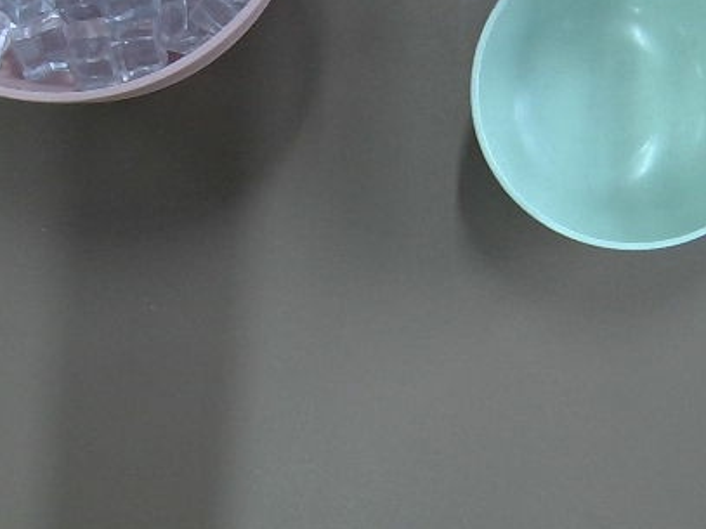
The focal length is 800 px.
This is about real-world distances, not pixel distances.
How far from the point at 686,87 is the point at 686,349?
0.124 meters

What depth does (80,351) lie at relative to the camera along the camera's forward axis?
393mm

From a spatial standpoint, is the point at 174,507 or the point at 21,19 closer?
the point at 21,19

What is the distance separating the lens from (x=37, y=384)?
392 mm

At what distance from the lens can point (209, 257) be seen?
1.290ft

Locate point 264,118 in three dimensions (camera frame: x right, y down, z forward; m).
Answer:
(-0.044, -0.072, 0.394)

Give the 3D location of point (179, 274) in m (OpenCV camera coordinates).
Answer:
(-0.086, 0.005, 0.393)

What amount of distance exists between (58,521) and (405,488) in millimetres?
173

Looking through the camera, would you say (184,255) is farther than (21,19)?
Yes

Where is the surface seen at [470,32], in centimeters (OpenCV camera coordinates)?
(5.7, -11.4, 39.5)

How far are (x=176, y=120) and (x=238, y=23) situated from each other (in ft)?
0.345

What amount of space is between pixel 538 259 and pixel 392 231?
2.83 inches

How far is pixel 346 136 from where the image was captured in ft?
1.293

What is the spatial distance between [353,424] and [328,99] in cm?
16.0

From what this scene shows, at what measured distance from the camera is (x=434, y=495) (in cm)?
39.3

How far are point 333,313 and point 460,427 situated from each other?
3.27 inches

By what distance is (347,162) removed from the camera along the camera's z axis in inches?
15.51

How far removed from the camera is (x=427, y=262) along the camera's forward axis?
0.394 metres

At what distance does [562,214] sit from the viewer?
355 millimetres

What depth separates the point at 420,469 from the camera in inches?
15.47
